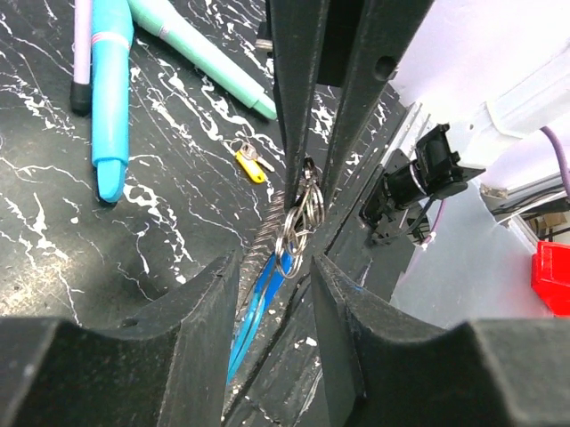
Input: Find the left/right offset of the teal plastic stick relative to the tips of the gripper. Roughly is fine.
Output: 140 millimetres to the left
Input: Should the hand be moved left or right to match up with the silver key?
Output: Left
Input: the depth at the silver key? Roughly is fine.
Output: 444 millimetres
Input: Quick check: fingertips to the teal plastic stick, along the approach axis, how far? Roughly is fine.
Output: 352 millimetres
